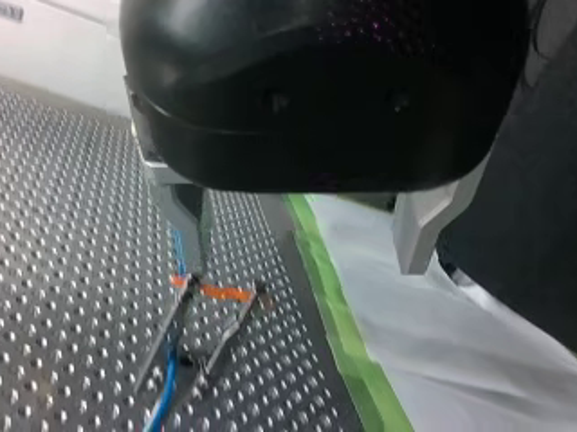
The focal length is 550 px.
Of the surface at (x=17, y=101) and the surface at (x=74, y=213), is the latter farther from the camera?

no

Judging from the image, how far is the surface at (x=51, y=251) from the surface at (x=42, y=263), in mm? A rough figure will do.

21 millimeters

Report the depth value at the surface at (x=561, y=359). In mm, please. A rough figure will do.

732 millimeters

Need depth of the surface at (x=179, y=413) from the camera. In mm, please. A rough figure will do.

355 millimeters

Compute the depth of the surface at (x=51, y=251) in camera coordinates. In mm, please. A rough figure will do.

449 millimeters

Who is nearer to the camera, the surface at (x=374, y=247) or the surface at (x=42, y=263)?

the surface at (x=42, y=263)

